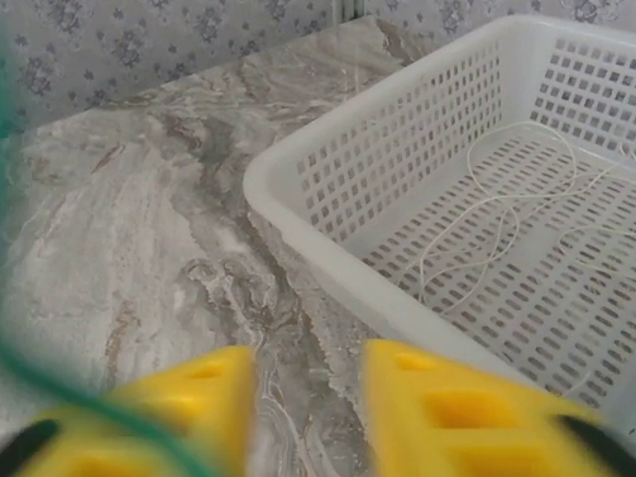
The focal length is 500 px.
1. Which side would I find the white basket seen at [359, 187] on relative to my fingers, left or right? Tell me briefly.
Easy: right.
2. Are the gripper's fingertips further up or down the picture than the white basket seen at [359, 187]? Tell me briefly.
In the picture, the gripper's fingertips appear further down.
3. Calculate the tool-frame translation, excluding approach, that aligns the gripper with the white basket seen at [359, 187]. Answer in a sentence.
Move the gripper 4.1 cm to the right and 9.1 cm down.
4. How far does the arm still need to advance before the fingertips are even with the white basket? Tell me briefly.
The white basket is 26.0 cm ahead.
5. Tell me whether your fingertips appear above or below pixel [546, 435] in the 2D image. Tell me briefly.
The fingertips appear above pixel [546, 435] in the 2D image.
